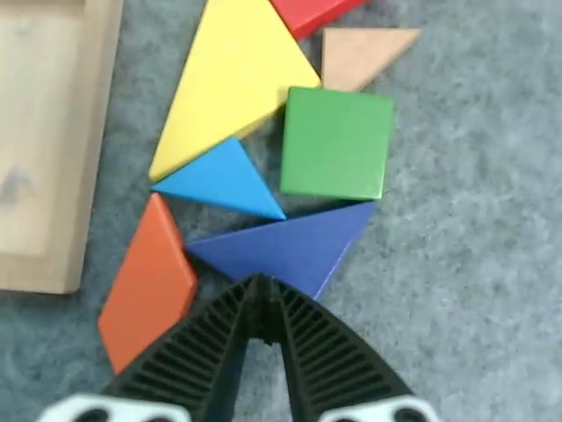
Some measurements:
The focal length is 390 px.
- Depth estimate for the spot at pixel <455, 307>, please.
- 13.3 cm
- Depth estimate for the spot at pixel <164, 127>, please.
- 14.6 cm
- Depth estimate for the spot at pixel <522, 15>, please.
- 14.7 cm
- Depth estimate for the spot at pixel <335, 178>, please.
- 13.0 cm
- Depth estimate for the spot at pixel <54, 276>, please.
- 13.2 cm
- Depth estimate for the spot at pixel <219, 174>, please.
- 13.4 cm
